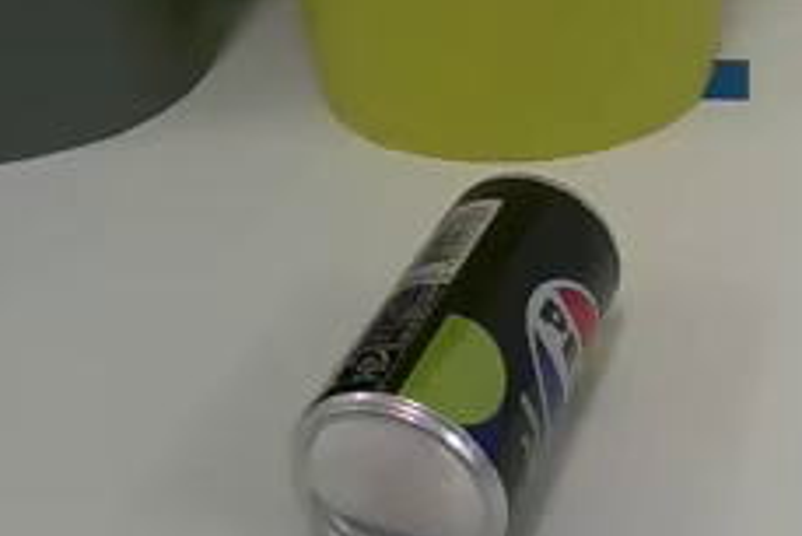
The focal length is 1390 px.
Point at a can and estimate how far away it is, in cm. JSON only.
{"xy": [436, 429], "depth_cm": 29.5}
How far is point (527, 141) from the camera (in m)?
0.493
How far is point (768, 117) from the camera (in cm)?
51.9
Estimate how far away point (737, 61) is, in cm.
56.6
